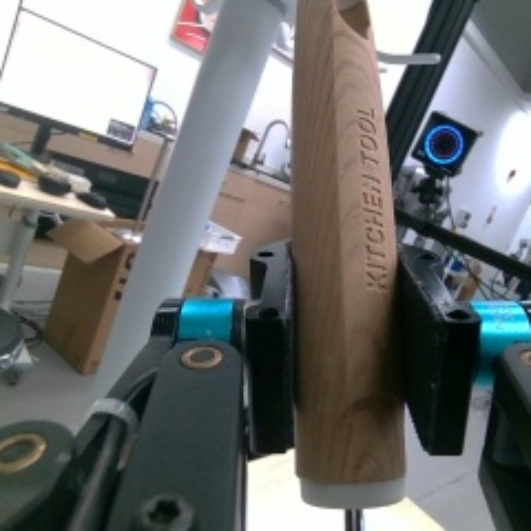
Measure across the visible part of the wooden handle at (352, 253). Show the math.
Actual span: about 2.2 cm
Edge pixels: (293, 255), (394, 253)
Apparent span = sqrt((394 - 293)^2 + (255 - 253)^2) = 101 px
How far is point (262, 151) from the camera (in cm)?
361.4
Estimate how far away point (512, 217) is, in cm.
606.5
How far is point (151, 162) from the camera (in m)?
2.655
